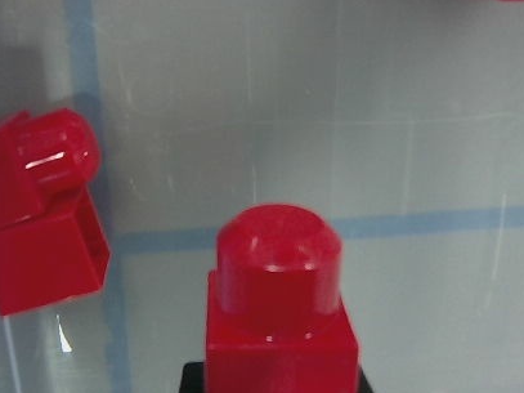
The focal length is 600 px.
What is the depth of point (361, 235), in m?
0.25
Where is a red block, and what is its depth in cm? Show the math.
Pixel: (282, 345)
Opposite edges: (206, 347), (358, 347)
Span in pixels = 358 - 206 = 152 px
Actual span ≈ 3.1 cm
Distance from the camera = focal length * actual span / span in pixels = 600 * 3.1 / 152 = 12.2 cm
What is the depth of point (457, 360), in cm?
27.9
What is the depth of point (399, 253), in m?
0.26
